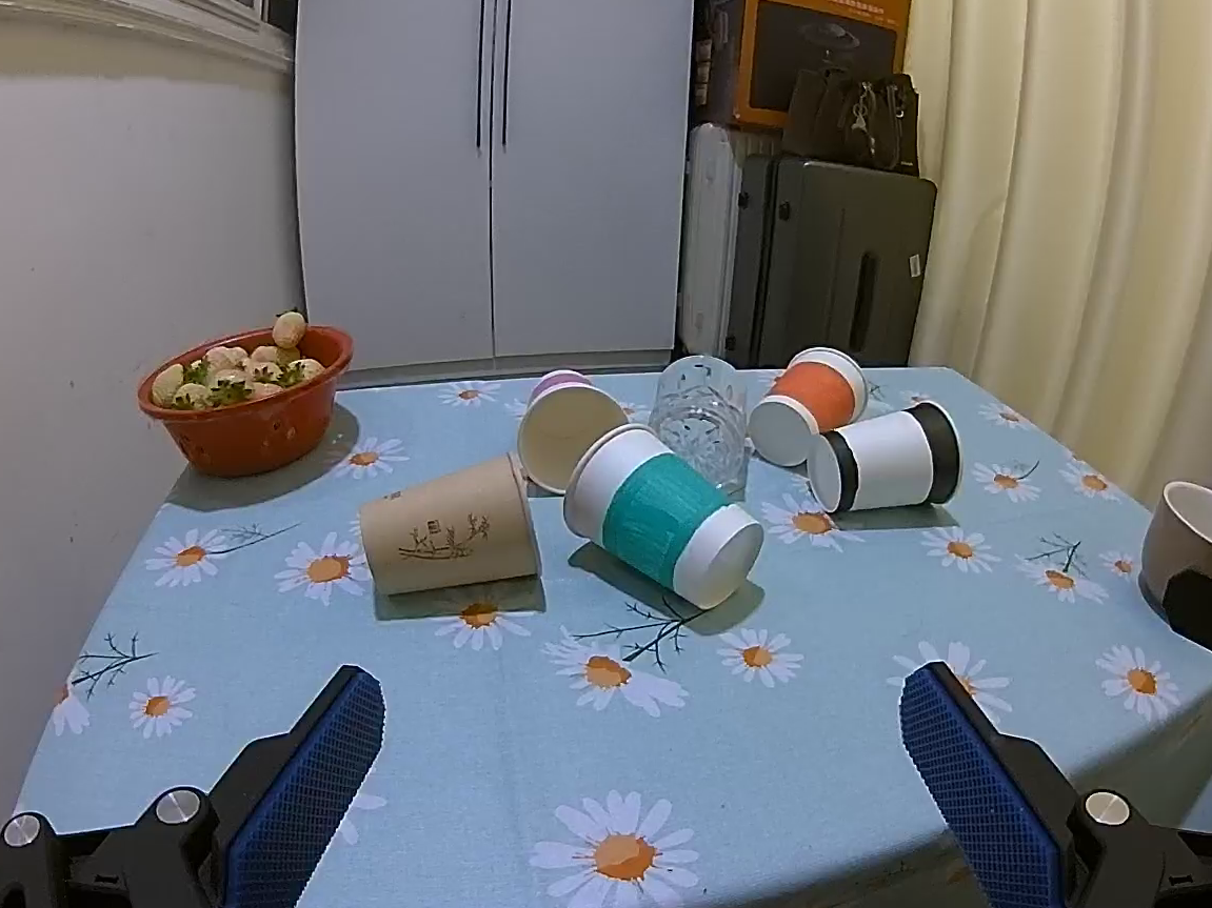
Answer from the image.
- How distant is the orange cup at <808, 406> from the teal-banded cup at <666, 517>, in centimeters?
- 18.9 centimeters.
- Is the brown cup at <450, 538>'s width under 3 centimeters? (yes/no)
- No.
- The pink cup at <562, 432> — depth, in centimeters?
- 41.9 centimeters.
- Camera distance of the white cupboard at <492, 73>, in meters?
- 1.319 meters.
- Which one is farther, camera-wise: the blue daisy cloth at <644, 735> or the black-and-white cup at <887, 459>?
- The black-and-white cup.
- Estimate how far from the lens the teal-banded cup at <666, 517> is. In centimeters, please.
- 32.6 centimeters.
